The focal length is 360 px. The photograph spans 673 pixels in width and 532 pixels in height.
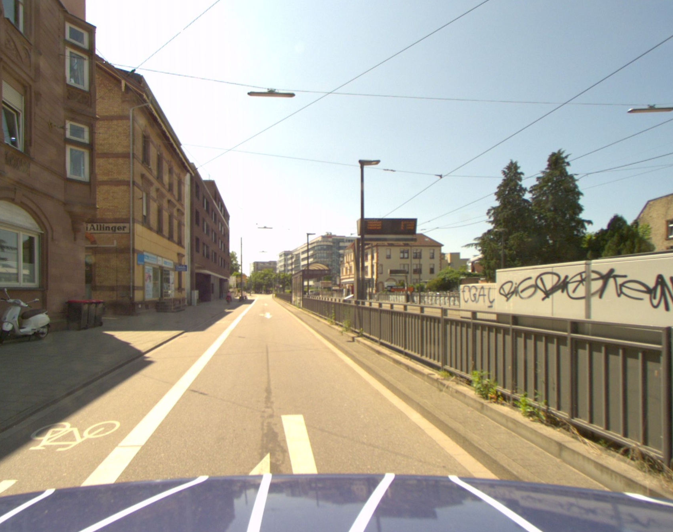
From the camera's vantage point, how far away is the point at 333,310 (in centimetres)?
1310

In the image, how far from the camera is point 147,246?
67.4 ft

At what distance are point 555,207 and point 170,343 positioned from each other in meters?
45.7

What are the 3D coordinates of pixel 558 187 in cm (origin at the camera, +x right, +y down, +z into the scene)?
(2329, -833, 4585)

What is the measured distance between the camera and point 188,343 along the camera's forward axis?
1069 centimetres

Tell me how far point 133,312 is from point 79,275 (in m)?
6.47

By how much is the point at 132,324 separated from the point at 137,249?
218 inches

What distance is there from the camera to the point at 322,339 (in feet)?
36.7

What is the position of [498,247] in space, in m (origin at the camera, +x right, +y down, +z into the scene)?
(17.27, -1.81, 44.95)

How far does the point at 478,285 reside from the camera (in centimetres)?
6685

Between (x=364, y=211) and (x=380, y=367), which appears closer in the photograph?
(x=380, y=367)

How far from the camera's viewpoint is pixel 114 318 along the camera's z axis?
17.3 meters

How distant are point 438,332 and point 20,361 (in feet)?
27.2

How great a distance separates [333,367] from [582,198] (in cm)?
4724

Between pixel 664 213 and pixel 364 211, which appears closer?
pixel 364 211

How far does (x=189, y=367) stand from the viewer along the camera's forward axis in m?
7.37

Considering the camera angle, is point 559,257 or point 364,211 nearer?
point 364,211

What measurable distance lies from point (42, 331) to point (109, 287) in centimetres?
1051

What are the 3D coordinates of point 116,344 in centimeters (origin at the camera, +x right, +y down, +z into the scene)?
(-644, 227, 940)

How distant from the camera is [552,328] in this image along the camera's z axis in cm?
356

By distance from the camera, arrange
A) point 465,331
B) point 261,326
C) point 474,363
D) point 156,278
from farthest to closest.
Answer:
point 156,278
point 261,326
point 465,331
point 474,363

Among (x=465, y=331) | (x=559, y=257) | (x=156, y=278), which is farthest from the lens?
(x=559, y=257)

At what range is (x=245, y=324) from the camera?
54.7 feet
